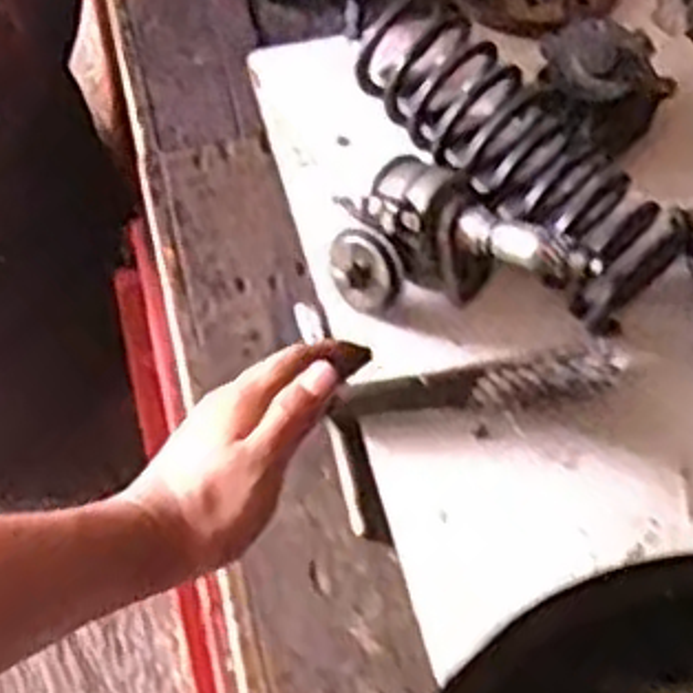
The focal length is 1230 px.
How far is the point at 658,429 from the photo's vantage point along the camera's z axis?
0.817 m

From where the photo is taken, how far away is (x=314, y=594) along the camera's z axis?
0.758 meters

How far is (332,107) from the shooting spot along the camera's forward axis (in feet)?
2.983

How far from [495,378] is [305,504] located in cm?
14.5

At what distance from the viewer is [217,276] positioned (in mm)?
858

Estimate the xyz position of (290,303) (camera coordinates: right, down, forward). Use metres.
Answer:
(-0.039, -0.030, 0.844)

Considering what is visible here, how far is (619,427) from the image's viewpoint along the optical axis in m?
0.816

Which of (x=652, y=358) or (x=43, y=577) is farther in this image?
(x=652, y=358)

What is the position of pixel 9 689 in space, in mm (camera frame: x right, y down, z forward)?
(-366, 372, 1360)

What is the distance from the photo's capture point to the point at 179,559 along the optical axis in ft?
1.739

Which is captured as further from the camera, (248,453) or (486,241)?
(486,241)

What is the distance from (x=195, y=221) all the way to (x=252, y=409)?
0.350 m

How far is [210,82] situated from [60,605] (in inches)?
20.98

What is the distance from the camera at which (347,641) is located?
0.747 meters

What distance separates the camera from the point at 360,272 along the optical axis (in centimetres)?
80.9

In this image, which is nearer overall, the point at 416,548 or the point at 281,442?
the point at 281,442

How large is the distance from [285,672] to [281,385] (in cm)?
24.6

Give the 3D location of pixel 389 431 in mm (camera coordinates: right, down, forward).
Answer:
(27, 54, 798)

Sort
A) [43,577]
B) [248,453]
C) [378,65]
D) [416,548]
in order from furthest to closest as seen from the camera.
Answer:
[378,65] → [416,548] → [248,453] → [43,577]

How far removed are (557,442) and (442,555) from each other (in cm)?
10.5

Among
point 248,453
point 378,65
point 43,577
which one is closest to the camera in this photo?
point 43,577

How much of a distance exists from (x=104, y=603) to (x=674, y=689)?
0.272m

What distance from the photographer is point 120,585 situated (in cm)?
51.7
